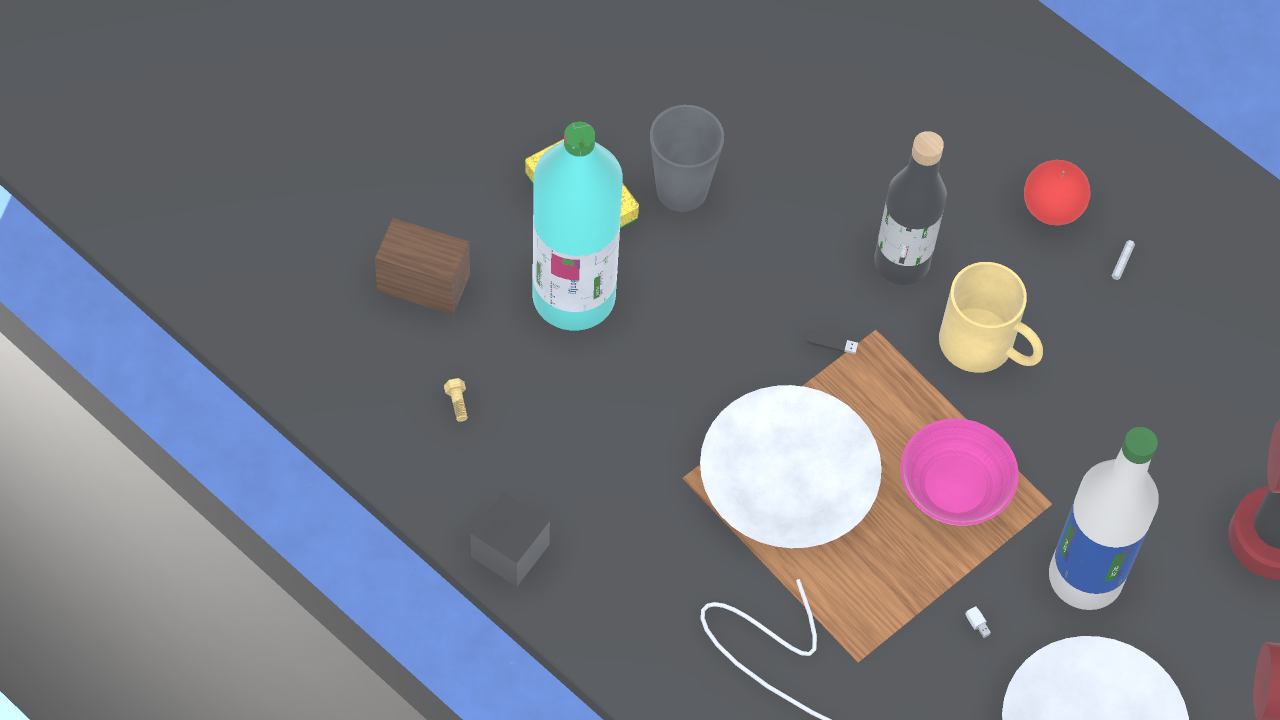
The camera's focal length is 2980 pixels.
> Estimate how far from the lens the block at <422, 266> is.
3.06 m
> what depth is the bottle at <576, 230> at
2.94 m
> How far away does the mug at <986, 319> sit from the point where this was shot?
3.14 m
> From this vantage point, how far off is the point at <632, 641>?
2.95 m
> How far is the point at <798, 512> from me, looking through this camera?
3.02 m
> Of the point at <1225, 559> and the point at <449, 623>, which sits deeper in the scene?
the point at <449, 623>
